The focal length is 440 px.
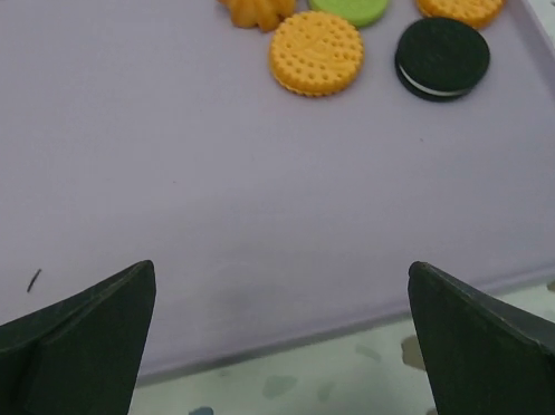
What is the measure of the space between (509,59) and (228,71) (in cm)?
14.9

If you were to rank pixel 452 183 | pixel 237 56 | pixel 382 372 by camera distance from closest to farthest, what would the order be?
pixel 382 372 < pixel 452 183 < pixel 237 56

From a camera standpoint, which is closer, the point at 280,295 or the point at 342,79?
the point at 280,295

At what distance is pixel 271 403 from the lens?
17.1 centimetres

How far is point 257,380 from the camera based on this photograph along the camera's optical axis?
173 mm

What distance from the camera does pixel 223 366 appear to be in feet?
0.57

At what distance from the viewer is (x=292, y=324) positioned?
0.592ft

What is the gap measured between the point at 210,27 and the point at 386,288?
0.538ft

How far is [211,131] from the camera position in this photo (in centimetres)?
21.5

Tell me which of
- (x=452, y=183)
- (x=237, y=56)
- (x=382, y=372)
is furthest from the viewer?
(x=237, y=56)

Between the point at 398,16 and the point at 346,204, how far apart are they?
0.12 m

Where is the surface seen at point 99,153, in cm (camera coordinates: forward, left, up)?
(21.0, 8.4, 2.6)

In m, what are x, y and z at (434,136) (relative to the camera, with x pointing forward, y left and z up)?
(0.214, -0.077, 0.035)

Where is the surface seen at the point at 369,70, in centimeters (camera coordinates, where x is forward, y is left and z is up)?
(22.8, -4.7, 7.1)

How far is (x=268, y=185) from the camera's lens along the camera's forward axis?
0.20m

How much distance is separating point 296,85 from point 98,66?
0.10 metres

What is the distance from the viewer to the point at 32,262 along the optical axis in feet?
0.62

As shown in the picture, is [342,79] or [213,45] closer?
[342,79]

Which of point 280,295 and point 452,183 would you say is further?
point 452,183

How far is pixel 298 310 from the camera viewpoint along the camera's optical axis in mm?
182

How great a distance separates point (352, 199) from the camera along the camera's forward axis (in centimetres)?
20.1

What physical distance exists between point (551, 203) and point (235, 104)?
0.16 meters
